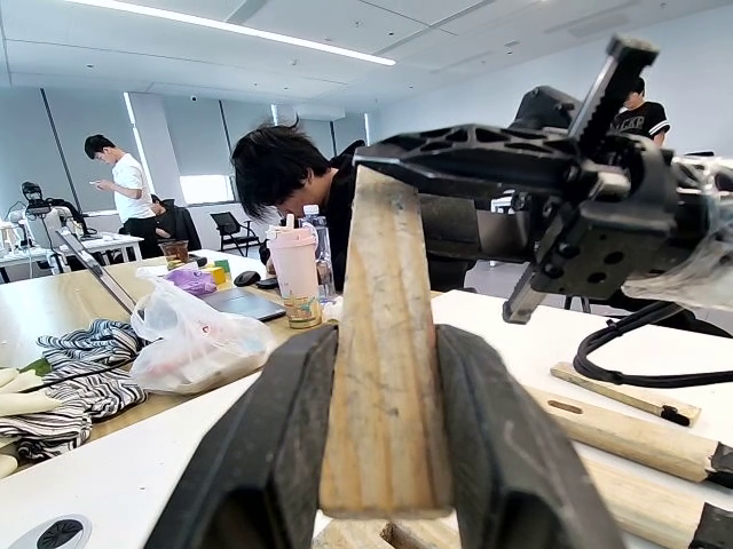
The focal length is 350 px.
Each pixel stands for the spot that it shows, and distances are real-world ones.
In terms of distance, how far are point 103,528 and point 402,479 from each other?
0.995 ft

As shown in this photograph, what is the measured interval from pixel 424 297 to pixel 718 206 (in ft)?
0.477

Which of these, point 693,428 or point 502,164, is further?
point 693,428

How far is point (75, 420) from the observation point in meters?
0.376

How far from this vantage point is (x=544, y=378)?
397 mm

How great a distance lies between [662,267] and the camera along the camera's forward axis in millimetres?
162

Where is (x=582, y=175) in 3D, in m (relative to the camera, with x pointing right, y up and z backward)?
(0.079, 0.048, -0.134)

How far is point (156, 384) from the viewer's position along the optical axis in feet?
1.443

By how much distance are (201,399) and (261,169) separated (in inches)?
25.37

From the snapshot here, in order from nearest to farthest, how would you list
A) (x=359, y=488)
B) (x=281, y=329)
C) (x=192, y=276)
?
(x=359, y=488), (x=281, y=329), (x=192, y=276)

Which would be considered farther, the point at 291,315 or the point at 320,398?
the point at 291,315

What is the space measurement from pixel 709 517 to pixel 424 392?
0.813 ft

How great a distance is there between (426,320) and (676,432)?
0.311 meters

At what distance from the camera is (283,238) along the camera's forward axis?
0.620 m

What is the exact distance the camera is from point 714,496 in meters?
0.238

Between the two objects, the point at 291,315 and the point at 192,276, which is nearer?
the point at 291,315

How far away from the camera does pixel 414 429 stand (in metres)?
0.083

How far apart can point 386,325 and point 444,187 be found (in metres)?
0.065

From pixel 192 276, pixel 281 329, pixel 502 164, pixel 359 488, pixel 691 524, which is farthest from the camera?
pixel 192 276

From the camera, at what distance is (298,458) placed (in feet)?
0.211

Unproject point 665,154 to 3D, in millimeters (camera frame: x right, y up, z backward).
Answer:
(123, 62, -147)

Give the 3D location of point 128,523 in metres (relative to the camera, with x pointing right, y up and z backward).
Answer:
(-0.186, -0.168, -0.259)

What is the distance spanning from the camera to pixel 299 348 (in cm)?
8.3
